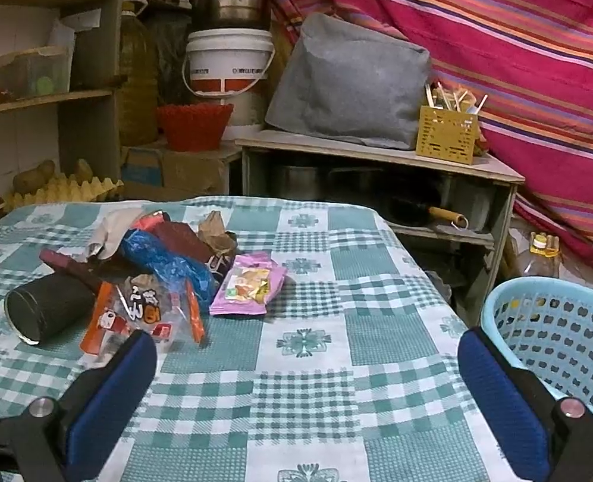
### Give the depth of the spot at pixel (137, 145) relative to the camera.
1050 mm

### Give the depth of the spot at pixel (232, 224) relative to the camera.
585 mm

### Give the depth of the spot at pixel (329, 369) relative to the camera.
293 mm

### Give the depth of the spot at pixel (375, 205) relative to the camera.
1087 mm

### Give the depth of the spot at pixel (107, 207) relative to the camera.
590 mm

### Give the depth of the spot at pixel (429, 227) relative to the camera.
952 mm

